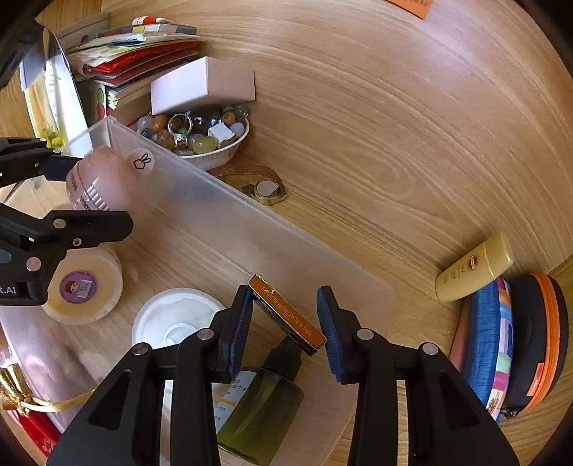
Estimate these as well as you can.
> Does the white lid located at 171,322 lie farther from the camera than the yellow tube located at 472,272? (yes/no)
no
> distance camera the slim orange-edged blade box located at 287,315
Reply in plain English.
It's about 9.6 cm away.
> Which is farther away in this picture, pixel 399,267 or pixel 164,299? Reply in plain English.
Looks like pixel 399,267.
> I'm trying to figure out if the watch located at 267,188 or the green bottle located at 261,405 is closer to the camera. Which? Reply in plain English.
It's the green bottle.
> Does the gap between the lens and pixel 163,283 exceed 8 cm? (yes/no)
yes
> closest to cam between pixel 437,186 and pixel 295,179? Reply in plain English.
Pixel 437,186 is closer.
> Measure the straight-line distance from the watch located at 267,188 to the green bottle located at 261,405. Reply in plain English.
approx 17.8 cm
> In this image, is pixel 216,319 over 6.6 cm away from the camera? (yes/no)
yes
